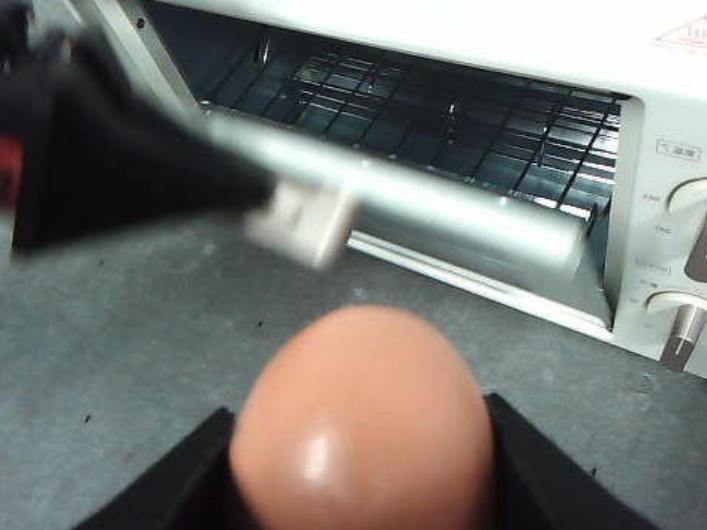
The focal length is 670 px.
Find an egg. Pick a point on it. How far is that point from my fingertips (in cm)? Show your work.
Where the fingertips would meet: pixel (360, 423), depth ≈ 12.3 cm
Egg: pixel (361, 511), depth ≈ 9.2 cm
Ahead = object depth − fingertip depth = 9.2 − 12.3 = -3.1 cm
Right of the fingertips ≈ 0.0 cm
Down from the fingertips ≈ 0.4 cm
Distance = √(ahead² + right² + down²) = √((-3.1)² + 0.0² + 0.4²) = 3.1 cm
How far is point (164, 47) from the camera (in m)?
0.392
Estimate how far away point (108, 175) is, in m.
0.230
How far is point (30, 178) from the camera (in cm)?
22.2
